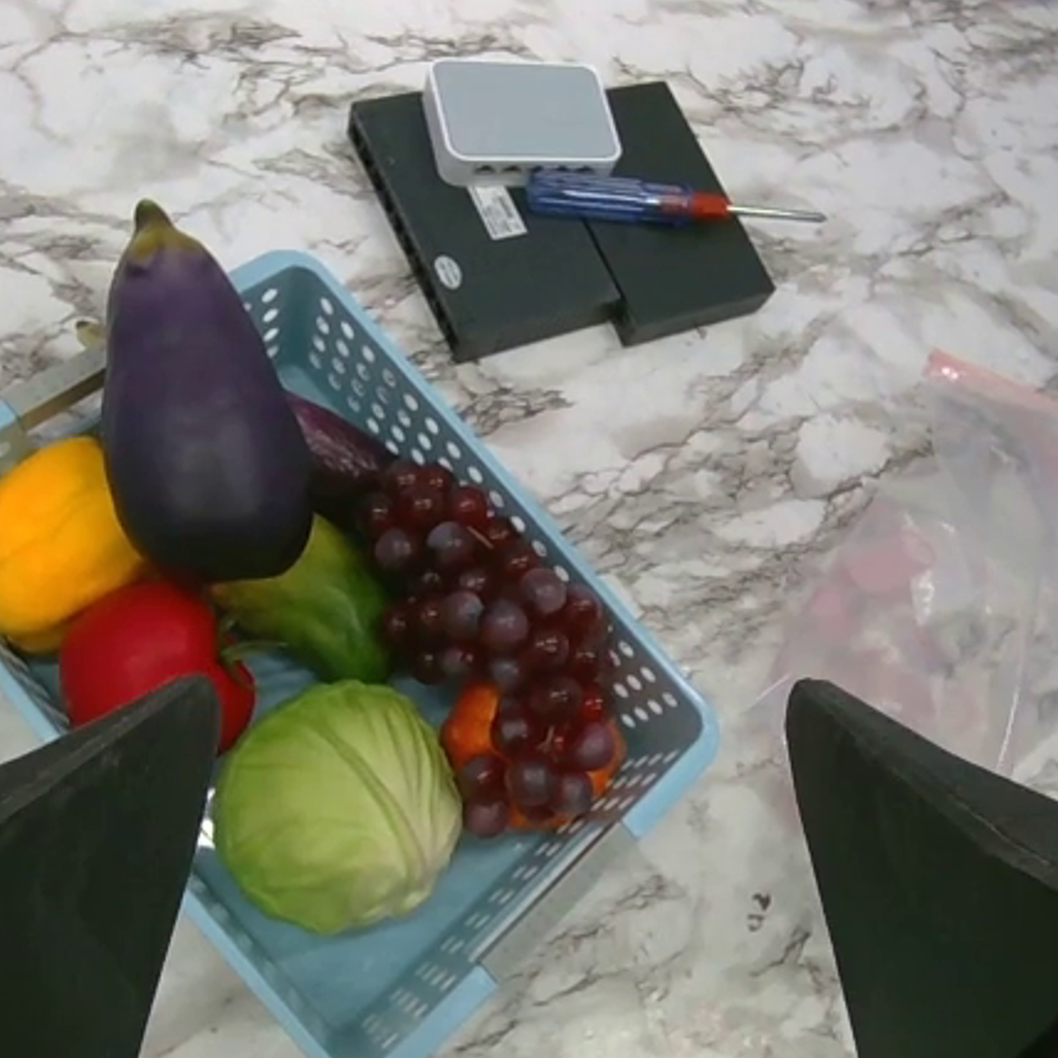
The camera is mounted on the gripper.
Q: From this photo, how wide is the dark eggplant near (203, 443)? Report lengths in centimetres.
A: 6.3
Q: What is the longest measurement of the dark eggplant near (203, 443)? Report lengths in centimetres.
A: 15.0
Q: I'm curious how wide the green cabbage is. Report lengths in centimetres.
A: 9.3
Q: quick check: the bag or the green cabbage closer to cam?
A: green cabbage
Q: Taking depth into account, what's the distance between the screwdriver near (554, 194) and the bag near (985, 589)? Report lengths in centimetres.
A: 35.0
